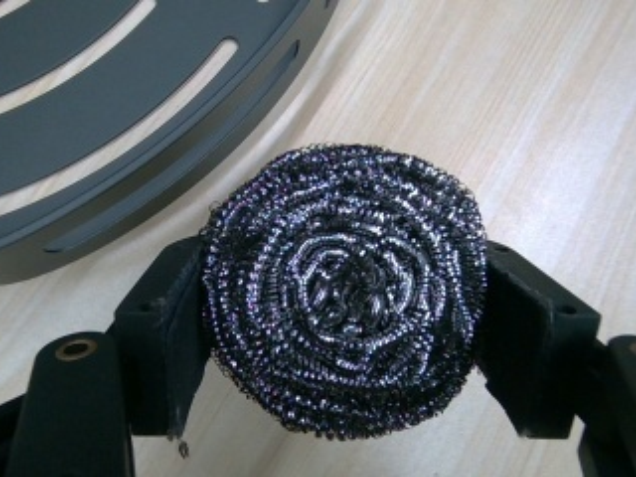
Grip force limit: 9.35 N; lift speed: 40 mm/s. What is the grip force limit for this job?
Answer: The grip force limit is 9.35 N.
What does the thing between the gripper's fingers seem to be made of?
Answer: It seems to be made of thin, coiled metal strands.
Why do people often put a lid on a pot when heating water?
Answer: A lid keeps heat in, so the water boils sooner.
Which has the larger distance to the camera, point [235, 309] or the point at [62, 130]?
Answer: The point at [62, 130].
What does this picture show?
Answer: A gripper with two black fingers is holding a round, shiny metal scourer above a pale wood-grain surface, with part of a dark, slotted, curved object at the upper left.
